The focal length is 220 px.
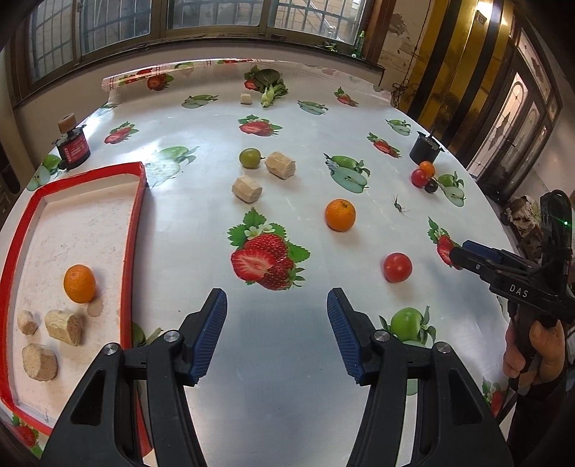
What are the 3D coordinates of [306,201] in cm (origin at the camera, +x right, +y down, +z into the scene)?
(3.6, -4.0, 25.7)

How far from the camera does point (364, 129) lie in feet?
1.43

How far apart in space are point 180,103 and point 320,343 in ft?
1.68

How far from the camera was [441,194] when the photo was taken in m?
0.34

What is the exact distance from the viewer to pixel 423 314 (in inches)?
7.40

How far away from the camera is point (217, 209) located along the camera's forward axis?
23.0 centimetres

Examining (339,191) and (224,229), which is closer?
(224,229)

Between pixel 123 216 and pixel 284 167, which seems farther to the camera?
pixel 284 167

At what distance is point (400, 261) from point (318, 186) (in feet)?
0.46

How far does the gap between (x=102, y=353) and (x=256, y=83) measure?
0.61 m

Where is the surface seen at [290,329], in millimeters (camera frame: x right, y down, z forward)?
(12, 76, 168)

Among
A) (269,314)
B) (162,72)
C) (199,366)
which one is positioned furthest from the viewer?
(162,72)

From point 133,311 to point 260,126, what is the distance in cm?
33.9

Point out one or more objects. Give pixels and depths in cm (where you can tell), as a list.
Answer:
- red tray (133, 230): 17.6 cm
- orange (79, 283)

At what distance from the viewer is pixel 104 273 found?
16.3 cm

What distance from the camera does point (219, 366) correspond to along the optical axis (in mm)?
142

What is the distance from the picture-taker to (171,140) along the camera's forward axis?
0.991 ft

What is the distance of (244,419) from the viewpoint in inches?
4.69
